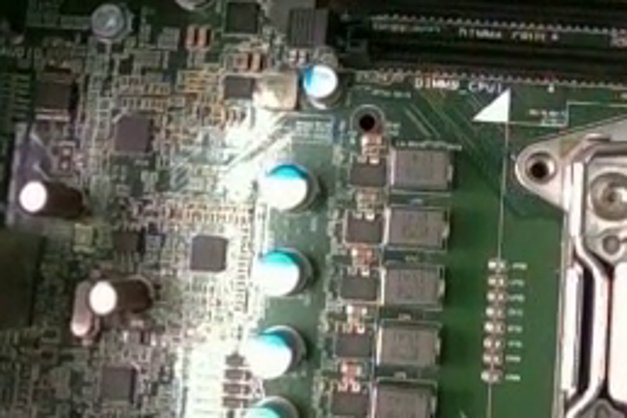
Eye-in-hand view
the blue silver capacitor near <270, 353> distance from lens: 163 millimeters
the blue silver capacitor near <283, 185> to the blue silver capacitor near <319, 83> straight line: 19 millimeters
